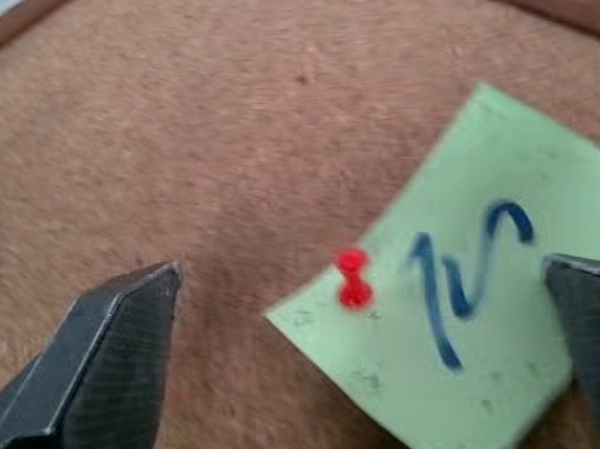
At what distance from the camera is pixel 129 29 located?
0.614 ft

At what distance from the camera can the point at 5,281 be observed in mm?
133

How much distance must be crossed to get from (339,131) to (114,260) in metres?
0.07

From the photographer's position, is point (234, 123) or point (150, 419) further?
point (234, 123)

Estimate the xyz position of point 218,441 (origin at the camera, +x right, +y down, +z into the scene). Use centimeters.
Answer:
(-1.6, 4.3, 9.9)

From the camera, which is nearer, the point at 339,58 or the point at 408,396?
the point at 408,396

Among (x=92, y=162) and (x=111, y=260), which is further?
(x=92, y=162)

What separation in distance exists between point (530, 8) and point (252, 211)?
100 millimetres

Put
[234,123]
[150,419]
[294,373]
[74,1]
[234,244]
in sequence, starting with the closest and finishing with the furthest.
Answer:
[150,419] < [294,373] < [234,244] < [234,123] < [74,1]

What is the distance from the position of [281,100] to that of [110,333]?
9.8 cm

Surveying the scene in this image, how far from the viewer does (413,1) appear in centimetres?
16.4

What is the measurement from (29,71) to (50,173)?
5.6 centimetres

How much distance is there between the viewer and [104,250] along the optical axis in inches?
5.20

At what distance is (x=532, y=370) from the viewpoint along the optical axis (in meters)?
0.10

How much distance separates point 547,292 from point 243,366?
0.209 ft

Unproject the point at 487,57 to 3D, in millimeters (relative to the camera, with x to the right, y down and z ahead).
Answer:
(51, -46, 145)

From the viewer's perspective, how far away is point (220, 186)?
13.7 cm

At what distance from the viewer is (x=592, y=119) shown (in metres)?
0.13

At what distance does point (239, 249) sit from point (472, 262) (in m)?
0.05

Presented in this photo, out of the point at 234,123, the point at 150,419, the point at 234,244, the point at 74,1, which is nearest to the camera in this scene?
the point at 150,419

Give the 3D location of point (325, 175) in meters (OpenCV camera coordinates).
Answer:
(0.006, -0.012, 0.132)

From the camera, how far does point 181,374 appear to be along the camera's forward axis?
0.358ft

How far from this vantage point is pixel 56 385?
0.06 m
